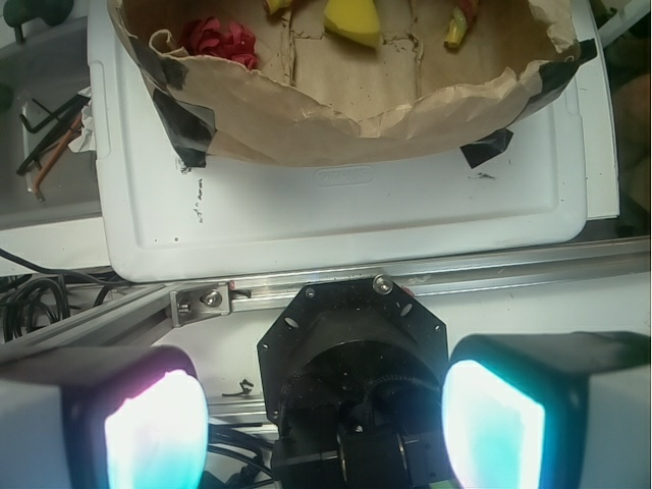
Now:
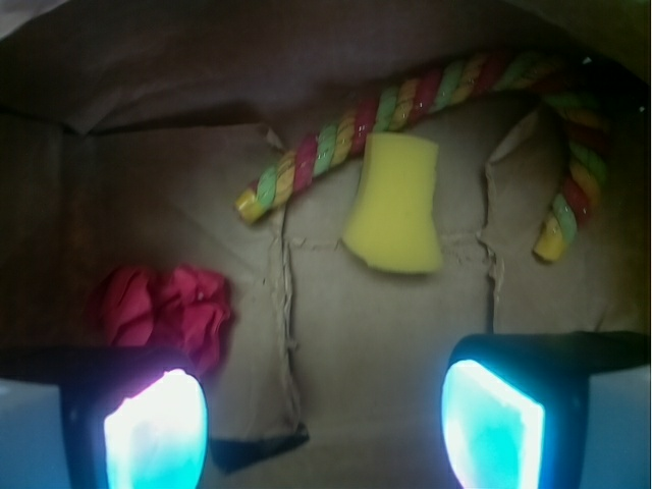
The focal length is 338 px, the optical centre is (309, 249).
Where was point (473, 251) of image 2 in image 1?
[406, 43]
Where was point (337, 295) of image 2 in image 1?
[321, 64]
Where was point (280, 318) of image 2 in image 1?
[286, 75]
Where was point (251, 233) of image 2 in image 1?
[271, 27]
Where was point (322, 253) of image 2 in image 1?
[313, 40]
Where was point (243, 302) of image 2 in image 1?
[265, 65]
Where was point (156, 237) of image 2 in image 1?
[214, 28]
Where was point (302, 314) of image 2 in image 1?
[299, 74]
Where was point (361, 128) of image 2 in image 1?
out of view
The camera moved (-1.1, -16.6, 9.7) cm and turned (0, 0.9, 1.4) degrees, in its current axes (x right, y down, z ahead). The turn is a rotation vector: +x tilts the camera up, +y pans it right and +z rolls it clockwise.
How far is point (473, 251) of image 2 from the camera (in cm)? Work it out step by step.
In image 1: (406, 43)
Lens distortion: too large to triangulate
Depth by eye: about 16.2 cm
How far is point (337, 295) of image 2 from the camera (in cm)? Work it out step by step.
In image 1: (321, 64)
Lens distortion: small
Corrected for the turn = (321, 64) rotated by (0, -0.9, -1.4) degrees = (311, 64)
Disparity in y = 64 - 295 = -231 px
Pixels from centre = 64 - 249 = -185 px
Depth = (focal length * move down - pixels from centre * move ahead) / disparity = (338 * (-16.6) - (-185) * 9.7) / (-231) = (-5610.8 - (-1794.5)) / (-231) = -3816.3 / (-231) = 16.5 cm
